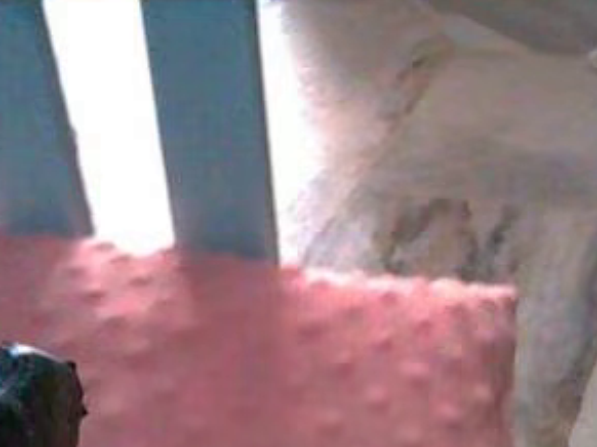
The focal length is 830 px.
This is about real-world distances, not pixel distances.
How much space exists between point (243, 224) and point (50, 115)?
0.092 metres

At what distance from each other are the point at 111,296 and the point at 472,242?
56.5 centimetres

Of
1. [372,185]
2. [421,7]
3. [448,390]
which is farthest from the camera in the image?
[421,7]

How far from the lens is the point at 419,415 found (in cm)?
27.3

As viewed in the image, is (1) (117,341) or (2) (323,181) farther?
(2) (323,181)

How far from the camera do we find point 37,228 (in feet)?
1.222

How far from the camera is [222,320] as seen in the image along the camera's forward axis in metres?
0.299

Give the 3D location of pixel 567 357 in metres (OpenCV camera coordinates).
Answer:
(0.234, 0.117, 0.711)

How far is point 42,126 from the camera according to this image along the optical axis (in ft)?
1.163

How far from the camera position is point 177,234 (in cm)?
36.1

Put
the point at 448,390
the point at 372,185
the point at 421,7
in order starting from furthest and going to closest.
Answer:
the point at 421,7 > the point at 372,185 > the point at 448,390

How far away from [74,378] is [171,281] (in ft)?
0.725

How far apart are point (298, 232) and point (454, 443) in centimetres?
59.2

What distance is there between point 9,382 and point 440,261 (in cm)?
74.4

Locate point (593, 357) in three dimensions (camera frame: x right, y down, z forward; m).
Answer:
(0.256, 0.117, 0.708)

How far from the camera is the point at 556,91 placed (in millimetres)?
977

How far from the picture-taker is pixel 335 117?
3.222ft

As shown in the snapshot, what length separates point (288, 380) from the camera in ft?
0.918

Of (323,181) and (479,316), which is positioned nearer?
(479,316)

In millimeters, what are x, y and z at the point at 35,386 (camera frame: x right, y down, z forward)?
(-27, 17, 85)

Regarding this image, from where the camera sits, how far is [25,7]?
0.331m

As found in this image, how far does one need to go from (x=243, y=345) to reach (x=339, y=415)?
0.144 feet
